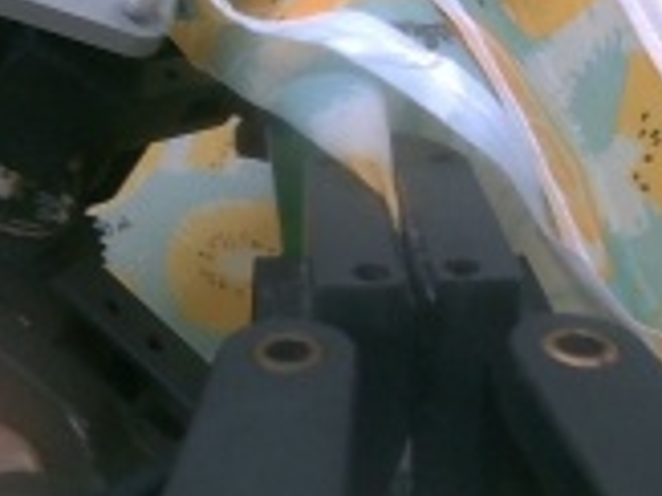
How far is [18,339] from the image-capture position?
0.147m

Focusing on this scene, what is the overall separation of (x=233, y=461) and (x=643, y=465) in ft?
0.088

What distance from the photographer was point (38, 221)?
15.5 cm

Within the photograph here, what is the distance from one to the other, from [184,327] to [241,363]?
0.679ft

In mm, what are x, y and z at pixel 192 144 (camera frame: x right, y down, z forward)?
(-50, -38, 318)

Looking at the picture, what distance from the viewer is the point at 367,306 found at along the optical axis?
8.3 cm

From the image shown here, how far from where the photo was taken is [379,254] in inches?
3.46

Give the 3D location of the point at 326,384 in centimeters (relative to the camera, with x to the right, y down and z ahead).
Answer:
(0.0, 1.0, 6.8)

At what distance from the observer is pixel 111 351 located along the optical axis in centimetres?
15.6

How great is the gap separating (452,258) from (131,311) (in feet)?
0.307

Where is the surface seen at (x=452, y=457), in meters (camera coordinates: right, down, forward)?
(0.011, 0.019, 0.084)

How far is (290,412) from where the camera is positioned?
0.065 metres

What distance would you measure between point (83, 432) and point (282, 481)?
9.9cm

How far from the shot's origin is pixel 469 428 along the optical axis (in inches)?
3.29

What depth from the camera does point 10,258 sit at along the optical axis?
0.152 meters

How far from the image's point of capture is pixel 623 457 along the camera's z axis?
2.38 inches
